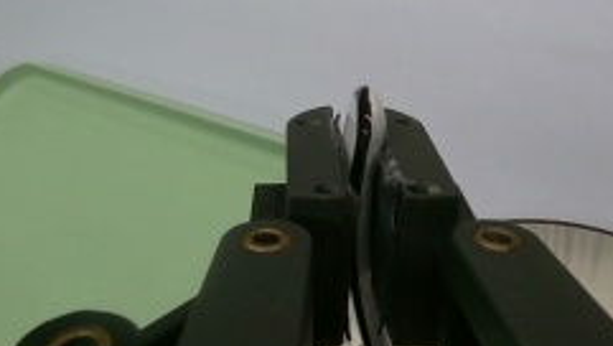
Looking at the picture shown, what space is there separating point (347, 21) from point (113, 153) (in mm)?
177

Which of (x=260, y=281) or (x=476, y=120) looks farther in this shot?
(x=476, y=120)

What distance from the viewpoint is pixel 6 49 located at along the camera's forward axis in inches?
19.97

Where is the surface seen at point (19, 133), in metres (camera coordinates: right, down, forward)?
(-0.219, -0.030, 0.427)

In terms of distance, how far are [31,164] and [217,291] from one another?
387mm

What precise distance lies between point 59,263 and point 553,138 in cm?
29.1

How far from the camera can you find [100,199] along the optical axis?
14.03 inches

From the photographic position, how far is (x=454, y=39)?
1.038 feet

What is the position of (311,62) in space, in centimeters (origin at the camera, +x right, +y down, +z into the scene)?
(0.4, -6.9, 34.8)

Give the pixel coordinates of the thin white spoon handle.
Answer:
(365, 291)

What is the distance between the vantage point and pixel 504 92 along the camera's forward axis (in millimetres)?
287

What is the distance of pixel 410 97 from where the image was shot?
1.006 feet

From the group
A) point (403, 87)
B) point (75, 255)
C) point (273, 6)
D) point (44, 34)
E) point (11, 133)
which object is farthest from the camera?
point (44, 34)

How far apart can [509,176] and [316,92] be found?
0.126 meters

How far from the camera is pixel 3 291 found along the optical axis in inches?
13.75

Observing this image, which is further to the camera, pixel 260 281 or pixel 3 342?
pixel 3 342

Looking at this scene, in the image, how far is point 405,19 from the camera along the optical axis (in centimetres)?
33.7

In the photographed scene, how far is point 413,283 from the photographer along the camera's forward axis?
0.084 metres
